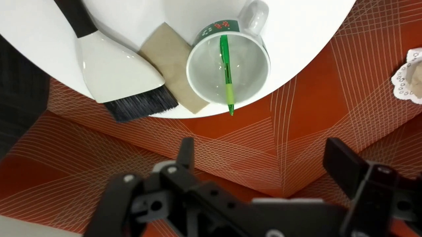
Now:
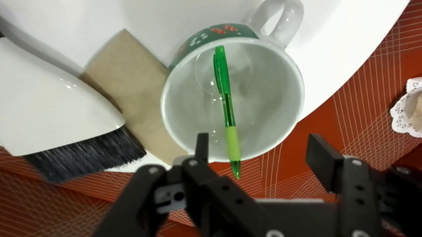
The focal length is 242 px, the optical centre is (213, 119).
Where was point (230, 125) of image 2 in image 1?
[229, 82]
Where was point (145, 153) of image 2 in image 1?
[177, 104]
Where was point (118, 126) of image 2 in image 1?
[160, 85]
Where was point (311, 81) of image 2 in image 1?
[291, 54]
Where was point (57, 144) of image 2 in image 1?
[123, 96]
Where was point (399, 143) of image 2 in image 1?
[402, 109]
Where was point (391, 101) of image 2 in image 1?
[393, 70]
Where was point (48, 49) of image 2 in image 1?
[119, 36]
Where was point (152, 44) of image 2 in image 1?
[181, 31]
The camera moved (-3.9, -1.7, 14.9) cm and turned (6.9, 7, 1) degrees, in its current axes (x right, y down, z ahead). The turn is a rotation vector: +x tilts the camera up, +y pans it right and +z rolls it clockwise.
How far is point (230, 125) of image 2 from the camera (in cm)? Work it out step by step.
Match in image 1: (229, 82)
Lens distortion: small
Corrected for the turn = (229, 82) rotated by (-6.9, -7, -1) degrees = (199, 111)
Disparity in x = 199 - 230 = -31 px
Pixels from centre = 199 - 213 = -14 px
Depth = (focal length × move right - pixels from centre × move ahead) / disparity = (242 × (-3.9) - (-14) × 14.9) / (-31) = (-943.8 - (-208.6)) / (-31) = -735.2 / (-31) = 23.7 cm
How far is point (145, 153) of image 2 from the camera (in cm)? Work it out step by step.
Match in image 1: (177, 104)
Lens distortion: small
Corrected for the turn = (177, 104) rotated by (-6.9, -7, -1) degrees = (146, 134)
Disparity in y = 134 - 153 = -19 px
Pixels from centre = 134 - 119 = 15 px
Depth = (focal length × move down - pixels from centre × move ahead) / disparity = (242 × (-1.7) - 15 × 14.9) / (-19) = (-411.4 - 223.5) / (-19) = -634.9 / (-19) = 33.4 cm
